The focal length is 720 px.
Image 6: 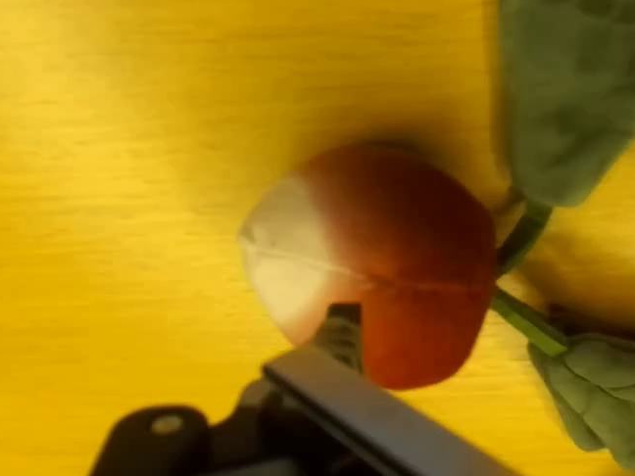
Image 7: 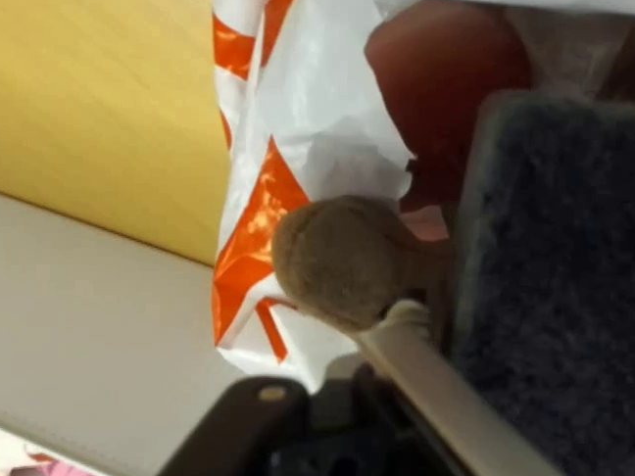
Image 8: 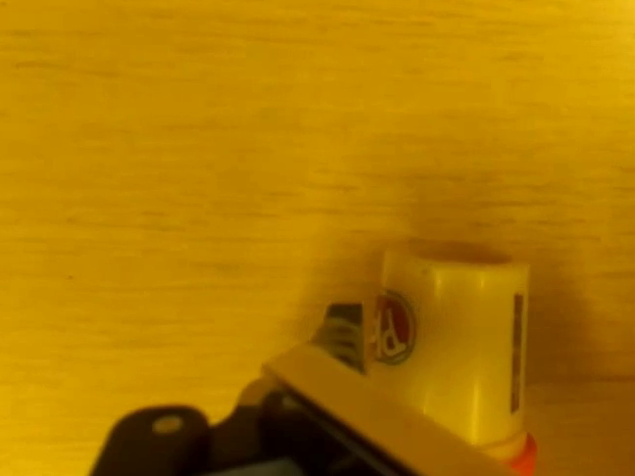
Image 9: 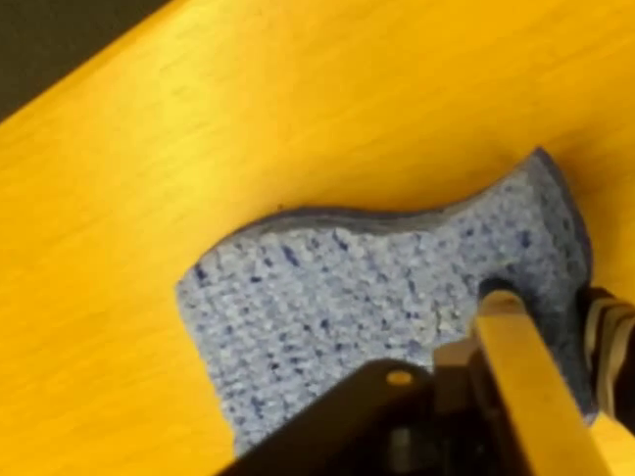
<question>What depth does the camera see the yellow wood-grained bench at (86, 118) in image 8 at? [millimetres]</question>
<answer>194 mm.</answer>
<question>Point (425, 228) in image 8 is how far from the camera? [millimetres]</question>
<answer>201 mm.</answer>
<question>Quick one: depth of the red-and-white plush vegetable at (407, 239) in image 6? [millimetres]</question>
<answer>201 mm.</answer>
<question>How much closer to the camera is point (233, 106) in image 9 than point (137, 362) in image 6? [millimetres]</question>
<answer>129 mm.</answer>
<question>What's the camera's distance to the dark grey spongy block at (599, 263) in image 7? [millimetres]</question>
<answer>131 mm.</answer>
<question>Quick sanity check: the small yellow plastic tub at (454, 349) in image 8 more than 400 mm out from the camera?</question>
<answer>No.</answer>
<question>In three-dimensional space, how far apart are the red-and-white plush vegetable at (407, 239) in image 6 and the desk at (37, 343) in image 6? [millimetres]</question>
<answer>200 mm.</answer>
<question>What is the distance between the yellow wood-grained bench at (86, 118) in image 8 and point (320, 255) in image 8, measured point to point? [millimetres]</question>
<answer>70 mm.</answer>
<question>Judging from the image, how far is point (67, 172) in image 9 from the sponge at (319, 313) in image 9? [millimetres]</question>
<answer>89 mm.</answer>
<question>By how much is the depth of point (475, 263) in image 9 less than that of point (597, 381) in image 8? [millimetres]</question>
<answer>44 mm.</answer>
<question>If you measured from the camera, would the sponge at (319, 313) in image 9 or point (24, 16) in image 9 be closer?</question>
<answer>The sponge at (319, 313) in image 9.</answer>
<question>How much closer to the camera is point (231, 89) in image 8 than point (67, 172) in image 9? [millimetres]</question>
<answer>34 mm.</answer>
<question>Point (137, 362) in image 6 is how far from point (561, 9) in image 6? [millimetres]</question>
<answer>232 mm.</answer>
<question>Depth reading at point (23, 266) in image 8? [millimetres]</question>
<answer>205 mm.</answer>
